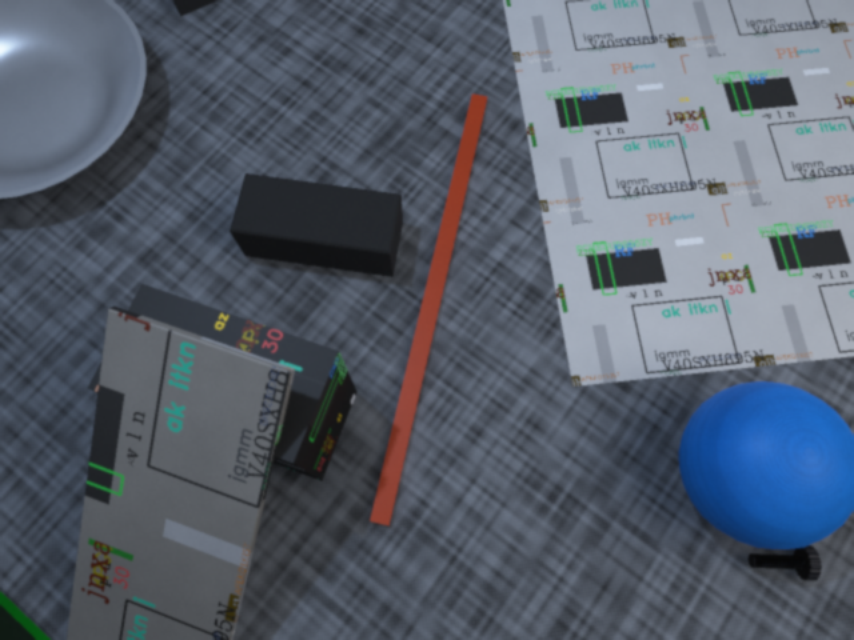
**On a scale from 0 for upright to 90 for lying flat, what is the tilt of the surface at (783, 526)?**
38 degrees

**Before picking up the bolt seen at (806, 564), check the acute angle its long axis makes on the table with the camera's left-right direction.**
2 degrees

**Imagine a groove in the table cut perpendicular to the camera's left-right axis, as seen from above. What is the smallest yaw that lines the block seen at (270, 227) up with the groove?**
81 degrees

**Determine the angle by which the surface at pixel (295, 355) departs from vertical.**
90 degrees

